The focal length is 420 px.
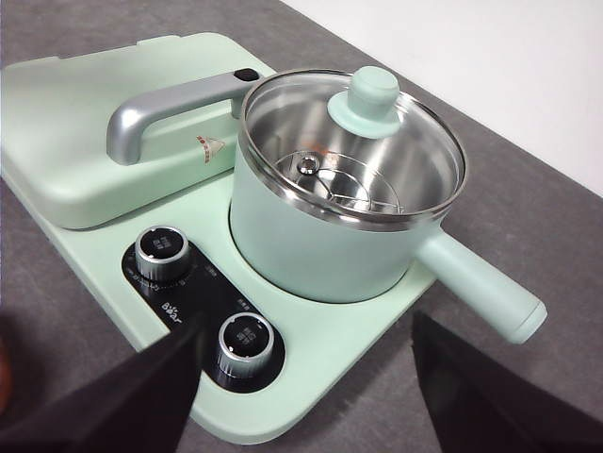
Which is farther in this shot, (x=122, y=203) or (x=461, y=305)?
(x=461, y=305)

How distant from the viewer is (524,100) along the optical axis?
61.6 cm

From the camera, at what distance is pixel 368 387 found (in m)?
0.327

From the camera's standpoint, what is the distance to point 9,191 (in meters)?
0.377

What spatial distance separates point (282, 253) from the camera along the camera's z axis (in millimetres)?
277

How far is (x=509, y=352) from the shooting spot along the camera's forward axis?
379 millimetres

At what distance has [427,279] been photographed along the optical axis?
340 millimetres

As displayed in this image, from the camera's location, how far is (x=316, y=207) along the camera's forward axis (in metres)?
0.239

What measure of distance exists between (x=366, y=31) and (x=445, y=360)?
750mm

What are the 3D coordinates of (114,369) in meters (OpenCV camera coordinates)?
(-0.041, 0.030, 0.090)

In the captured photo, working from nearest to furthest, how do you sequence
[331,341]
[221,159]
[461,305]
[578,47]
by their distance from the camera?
[331,341]
[221,159]
[461,305]
[578,47]

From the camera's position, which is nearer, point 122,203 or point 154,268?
point 154,268

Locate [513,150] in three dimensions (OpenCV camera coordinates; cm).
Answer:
(30.2, -11.0, 62.8)

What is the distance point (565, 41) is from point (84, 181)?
0.589 m

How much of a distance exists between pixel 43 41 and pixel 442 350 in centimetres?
64.8

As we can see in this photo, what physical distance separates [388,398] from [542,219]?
0.334m

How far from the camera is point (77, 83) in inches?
13.81
